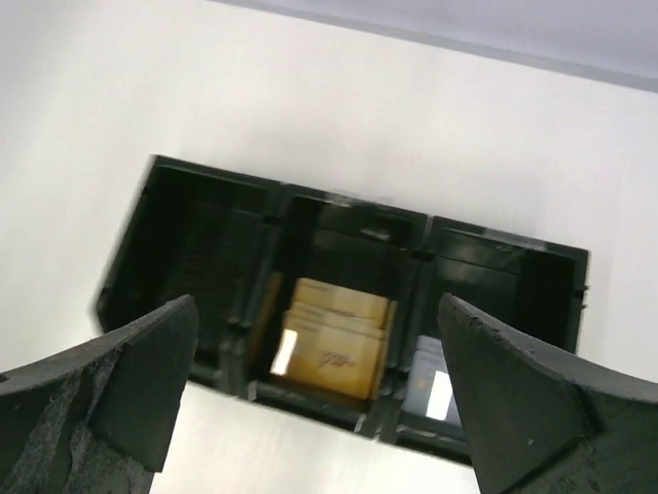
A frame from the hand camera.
<question>Would a gripper starting at the right edge of the image have more or less risk of hitting the flat grey credit card at (434, 386) than one at the left edge?</question>
<answer>more</answer>
<question>Trading the positions of the orange-tan block at (333, 334) and the flat grey credit card at (434, 386), which of them, the flat grey credit card at (434, 386) or the orange-tan block at (333, 334), moves to the left?</question>
<answer>the flat grey credit card</answer>
